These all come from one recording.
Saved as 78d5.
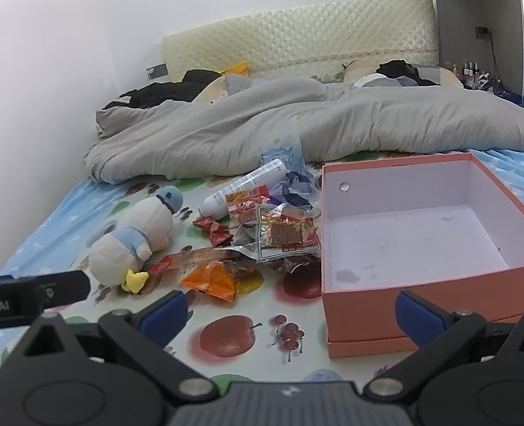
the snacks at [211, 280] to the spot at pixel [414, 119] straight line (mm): 696
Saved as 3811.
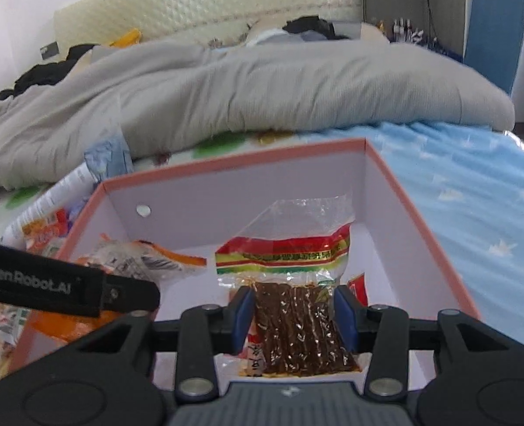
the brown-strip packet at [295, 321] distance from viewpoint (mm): 135
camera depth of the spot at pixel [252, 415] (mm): 49
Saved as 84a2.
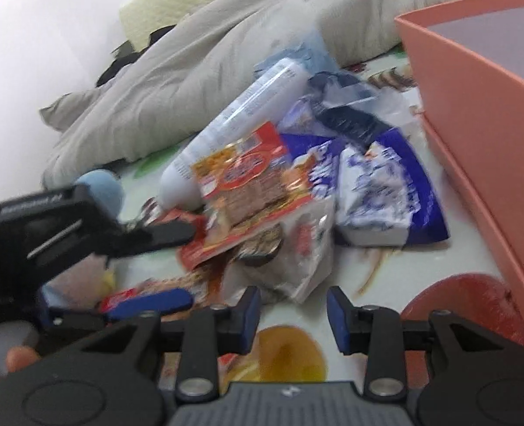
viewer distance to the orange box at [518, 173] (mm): 94
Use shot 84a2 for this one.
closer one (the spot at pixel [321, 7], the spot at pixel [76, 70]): spot at pixel [321, 7]
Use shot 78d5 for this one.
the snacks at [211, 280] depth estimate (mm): 513
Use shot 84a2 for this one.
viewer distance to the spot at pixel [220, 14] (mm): 582
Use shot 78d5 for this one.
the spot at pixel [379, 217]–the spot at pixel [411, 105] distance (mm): 462
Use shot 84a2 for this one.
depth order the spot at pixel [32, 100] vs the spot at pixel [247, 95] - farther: spot at pixel [32, 100]
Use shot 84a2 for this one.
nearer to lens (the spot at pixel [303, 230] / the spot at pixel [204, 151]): spot at pixel [303, 230]
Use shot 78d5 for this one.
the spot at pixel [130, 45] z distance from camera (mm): 2091
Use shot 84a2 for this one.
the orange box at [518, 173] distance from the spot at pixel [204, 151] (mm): 295
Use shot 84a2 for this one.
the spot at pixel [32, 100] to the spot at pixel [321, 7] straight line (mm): 1694
